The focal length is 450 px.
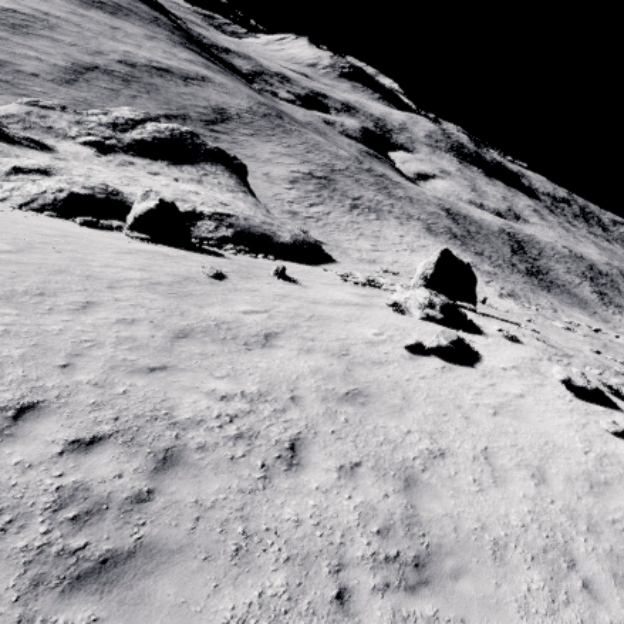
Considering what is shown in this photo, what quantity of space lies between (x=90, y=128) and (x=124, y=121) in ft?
13.8

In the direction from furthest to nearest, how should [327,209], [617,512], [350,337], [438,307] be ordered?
[327,209], [438,307], [350,337], [617,512]

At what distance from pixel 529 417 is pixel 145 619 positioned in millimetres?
9376

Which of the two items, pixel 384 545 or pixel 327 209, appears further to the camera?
pixel 327 209

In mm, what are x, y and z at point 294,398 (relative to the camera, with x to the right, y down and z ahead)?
(-321, 1787, 9335)

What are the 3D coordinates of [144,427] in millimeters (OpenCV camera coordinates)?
(-2613, 1821, 7315)

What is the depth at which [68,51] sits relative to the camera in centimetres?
6912

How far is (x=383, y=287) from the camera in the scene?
22496 millimetres

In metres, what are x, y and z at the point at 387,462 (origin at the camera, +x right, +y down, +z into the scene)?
(1.42, 2.80, 8.29)

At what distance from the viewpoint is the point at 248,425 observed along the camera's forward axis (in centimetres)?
813

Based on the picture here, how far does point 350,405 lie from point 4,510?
20.0 feet

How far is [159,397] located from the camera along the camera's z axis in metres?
8.12

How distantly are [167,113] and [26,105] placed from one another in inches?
1143

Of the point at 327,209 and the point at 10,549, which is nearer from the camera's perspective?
the point at 10,549

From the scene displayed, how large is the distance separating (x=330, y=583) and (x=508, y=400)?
758 centimetres

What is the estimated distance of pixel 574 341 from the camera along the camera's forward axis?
2602 cm

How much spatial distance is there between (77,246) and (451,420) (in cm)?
1231

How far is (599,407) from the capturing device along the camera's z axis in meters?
12.0

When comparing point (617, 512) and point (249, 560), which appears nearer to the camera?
point (249, 560)

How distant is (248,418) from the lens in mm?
8313

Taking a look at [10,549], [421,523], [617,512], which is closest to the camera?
[10,549]

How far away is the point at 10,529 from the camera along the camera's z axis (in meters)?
5.25

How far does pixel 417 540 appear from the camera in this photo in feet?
22.5
